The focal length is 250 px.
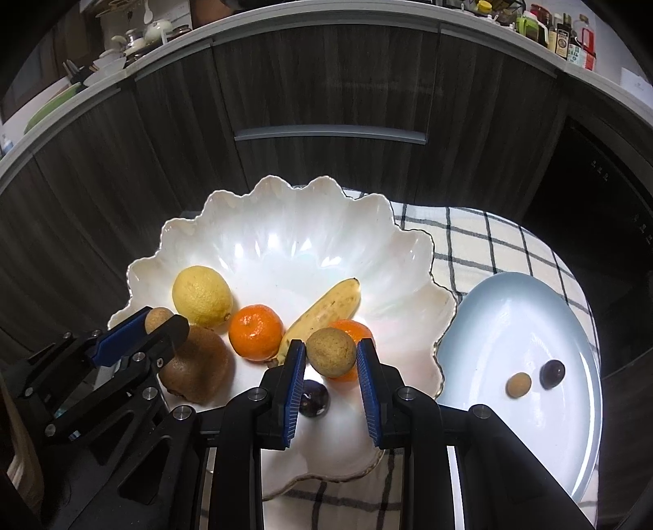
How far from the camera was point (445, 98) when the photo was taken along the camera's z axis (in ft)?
1.591

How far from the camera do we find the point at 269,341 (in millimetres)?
188

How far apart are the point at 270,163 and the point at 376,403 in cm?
83.9

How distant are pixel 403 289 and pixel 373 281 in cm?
3.6

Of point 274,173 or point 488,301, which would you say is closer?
point 488,301

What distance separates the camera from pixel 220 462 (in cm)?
4.5

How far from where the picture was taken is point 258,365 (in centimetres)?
20.6

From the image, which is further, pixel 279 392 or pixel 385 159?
pixel 385 159

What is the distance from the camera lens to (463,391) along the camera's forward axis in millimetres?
183

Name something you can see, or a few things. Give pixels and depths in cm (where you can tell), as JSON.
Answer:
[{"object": "white scalloped bowl", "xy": [286, 245], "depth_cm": 27.9}, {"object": "kiwi", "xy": [196, 369], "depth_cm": 16.1}, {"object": "banana", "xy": [327, 310], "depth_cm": 20.4}, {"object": "lemon", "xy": [202, 296], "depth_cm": 19.1}, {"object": "checked cloth", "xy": [469, 245], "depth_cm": 28.3}, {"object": "dark plum", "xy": [552, 373]}]

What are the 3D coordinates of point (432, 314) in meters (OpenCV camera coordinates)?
(0.076, 0.025, 0.177)

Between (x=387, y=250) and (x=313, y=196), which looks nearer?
(x=387, y=250)

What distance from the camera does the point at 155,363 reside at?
9.9 cm

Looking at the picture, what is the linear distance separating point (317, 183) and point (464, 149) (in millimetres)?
600

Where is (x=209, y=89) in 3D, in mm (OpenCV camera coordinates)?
(-367, -578, 533)

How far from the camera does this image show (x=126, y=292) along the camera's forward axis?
728 mm

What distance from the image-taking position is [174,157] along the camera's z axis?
74.8 cm

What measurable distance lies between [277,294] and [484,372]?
217 millimetres
